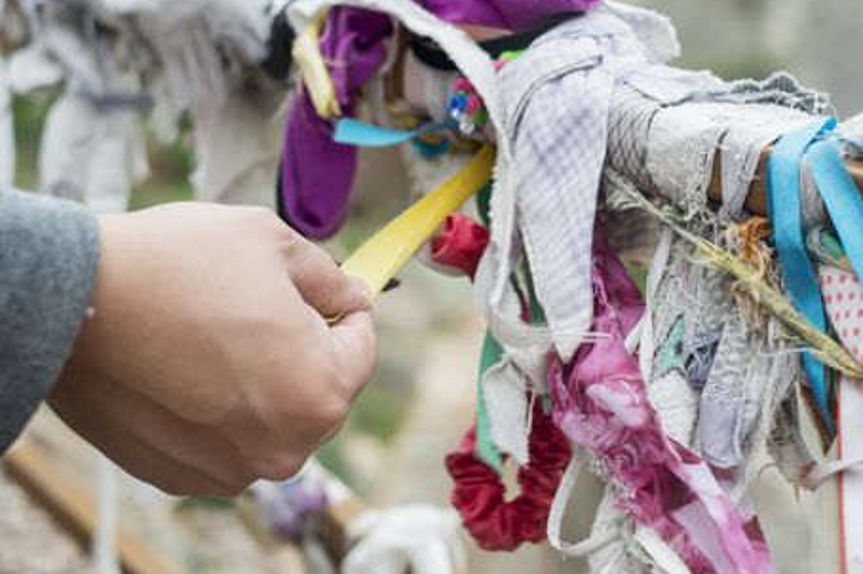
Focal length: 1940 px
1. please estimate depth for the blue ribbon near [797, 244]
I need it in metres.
0.536 m
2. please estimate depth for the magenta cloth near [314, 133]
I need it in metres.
0.749 m
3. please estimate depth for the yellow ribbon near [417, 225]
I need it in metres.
0.654 m
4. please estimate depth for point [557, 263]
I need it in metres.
0.605 m
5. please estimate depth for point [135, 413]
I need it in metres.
0.544 m
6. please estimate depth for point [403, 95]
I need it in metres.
0.715 m
